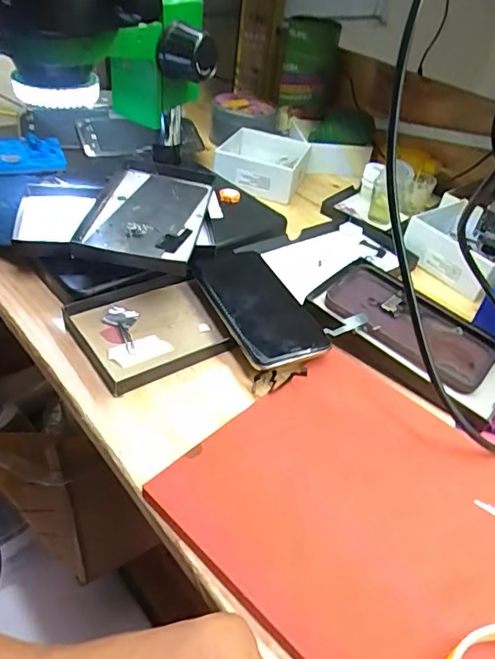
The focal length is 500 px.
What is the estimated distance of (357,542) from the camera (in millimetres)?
291

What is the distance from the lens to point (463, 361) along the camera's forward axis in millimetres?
418

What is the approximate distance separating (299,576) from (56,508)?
1.771 feet

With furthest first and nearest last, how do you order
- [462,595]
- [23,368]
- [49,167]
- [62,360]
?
[23,368] > [49,167] > [62,360] > [462,595]

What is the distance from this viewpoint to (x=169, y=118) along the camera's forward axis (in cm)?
56.7

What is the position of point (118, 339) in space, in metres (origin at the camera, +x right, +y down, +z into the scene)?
(-0.104, 0.008, 0.404)

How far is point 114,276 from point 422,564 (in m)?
0.31

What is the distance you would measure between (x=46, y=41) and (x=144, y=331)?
0.717ft

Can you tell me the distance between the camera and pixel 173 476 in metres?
0.31

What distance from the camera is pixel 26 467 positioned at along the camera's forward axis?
684mm

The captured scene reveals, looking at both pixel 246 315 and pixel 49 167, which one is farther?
pixel 49 167

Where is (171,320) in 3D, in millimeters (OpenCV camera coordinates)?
(-63, -7, 419)

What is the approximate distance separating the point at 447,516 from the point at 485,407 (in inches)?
4.38

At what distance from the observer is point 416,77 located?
2.085 feet

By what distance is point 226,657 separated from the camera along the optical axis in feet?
0.51

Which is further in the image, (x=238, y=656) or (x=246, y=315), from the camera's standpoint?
(x=246, y=315)

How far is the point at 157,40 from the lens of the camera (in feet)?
1.49

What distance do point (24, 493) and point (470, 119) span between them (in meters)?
0.80

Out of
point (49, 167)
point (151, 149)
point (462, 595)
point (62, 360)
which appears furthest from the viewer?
point (151, 149)

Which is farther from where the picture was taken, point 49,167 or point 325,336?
point 49,167

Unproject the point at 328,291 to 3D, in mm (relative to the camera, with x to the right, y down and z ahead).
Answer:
(71, -33, 440)

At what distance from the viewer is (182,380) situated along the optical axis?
0.39 meters

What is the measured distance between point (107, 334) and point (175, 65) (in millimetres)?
258
